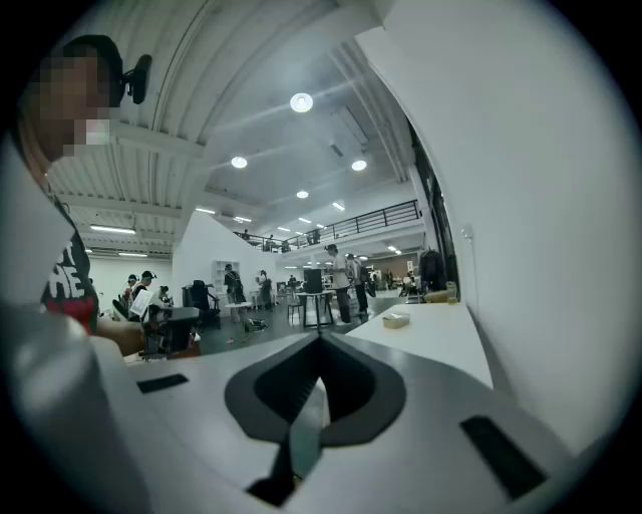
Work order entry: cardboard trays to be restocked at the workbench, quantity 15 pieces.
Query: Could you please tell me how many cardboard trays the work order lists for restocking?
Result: 15 pieces
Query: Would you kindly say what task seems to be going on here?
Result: An empty gripper is being held up in a busy workspace, perhaps before picking something up.
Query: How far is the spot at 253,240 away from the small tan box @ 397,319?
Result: Around 8.73 m, point to point.
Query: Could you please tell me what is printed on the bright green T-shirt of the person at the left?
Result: The T-shirt is dark, not green.
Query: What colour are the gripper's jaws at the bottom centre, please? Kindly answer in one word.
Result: Black
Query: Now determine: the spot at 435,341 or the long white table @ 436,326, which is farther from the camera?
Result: The long white table @ 436,326 is the farther one.
